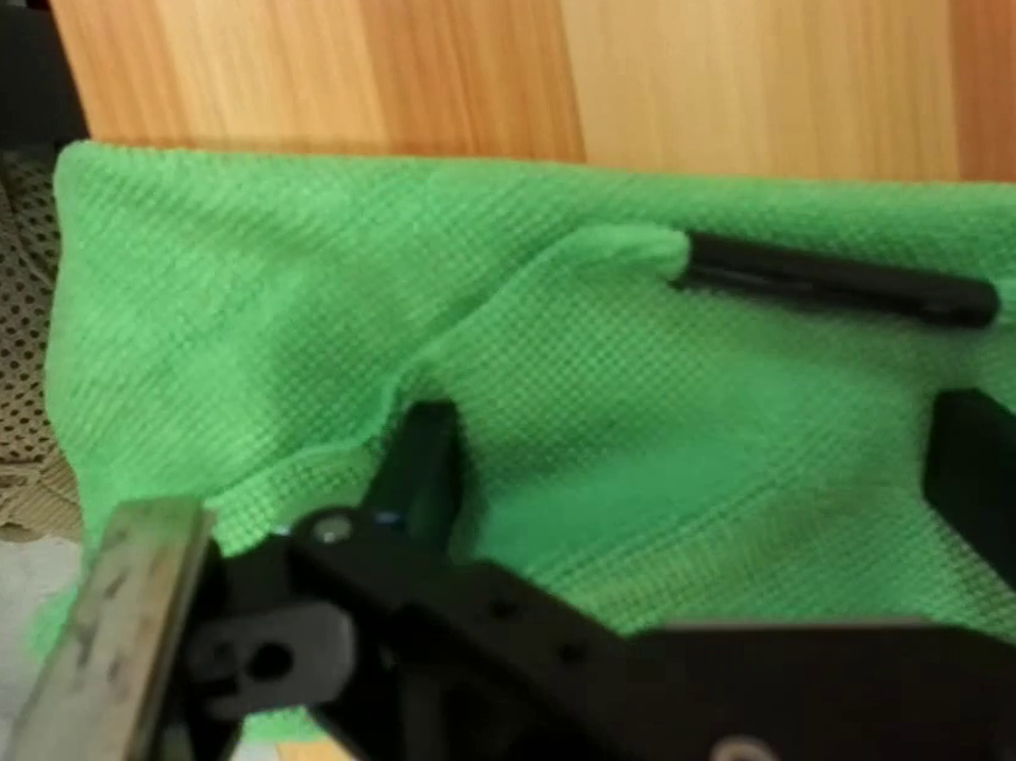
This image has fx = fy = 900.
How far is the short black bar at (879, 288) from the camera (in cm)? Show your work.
Real size ≈ 5.2 cm
Endpoints: (689, 258), (999, 307)
Size in the image = √((999 - 689)² + (307 - 258)²) = 314 px
Depth = focal length × real size / size in the image = 900 × 5.2 / 314 = 14.9 cm
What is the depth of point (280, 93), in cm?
15.4
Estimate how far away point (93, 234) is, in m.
0.15
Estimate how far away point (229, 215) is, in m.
0.15
